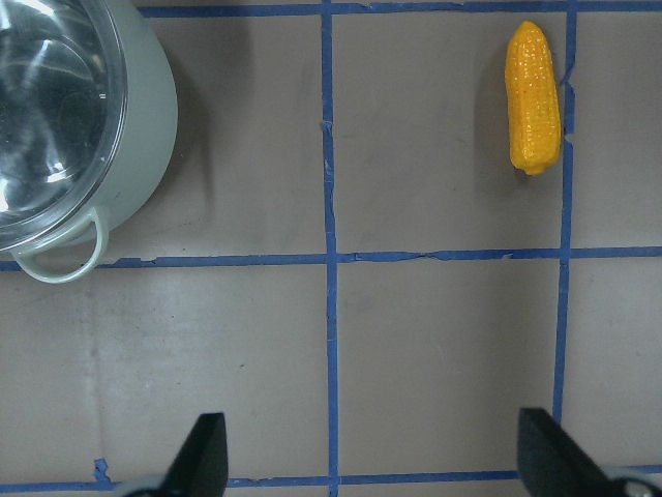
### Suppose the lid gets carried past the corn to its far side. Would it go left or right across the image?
right

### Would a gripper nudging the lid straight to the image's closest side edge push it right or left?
left

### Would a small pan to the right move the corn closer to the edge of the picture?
no

